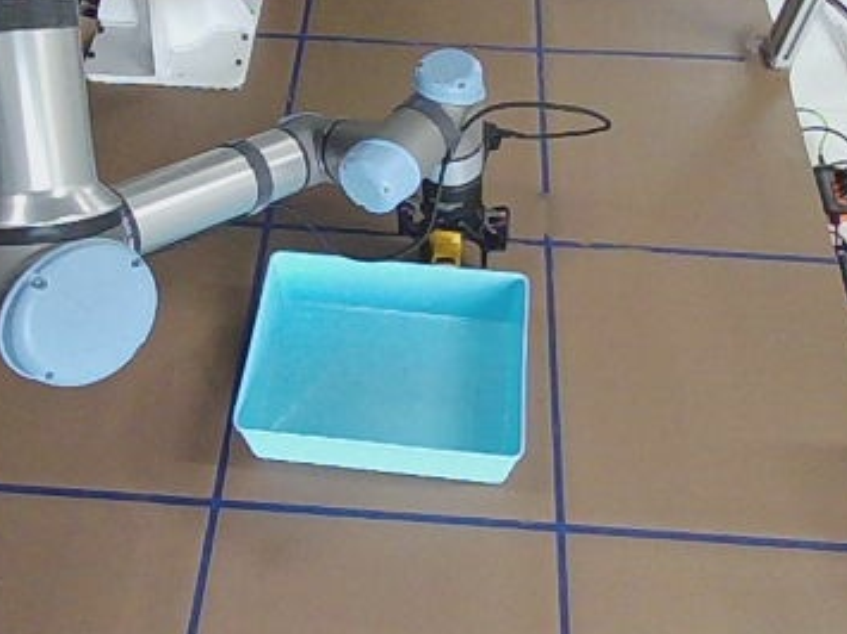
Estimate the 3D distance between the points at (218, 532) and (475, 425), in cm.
32.7
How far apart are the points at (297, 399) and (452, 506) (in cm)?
23.0
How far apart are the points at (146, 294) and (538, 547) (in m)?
0.562
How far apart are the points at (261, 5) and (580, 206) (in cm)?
66.0
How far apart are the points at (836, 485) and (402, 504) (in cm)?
51.1
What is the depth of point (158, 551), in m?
0.993
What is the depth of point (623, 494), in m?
1.031
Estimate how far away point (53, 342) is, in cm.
63.4
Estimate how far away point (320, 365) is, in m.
1.120
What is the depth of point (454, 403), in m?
1.090
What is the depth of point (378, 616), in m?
0.953
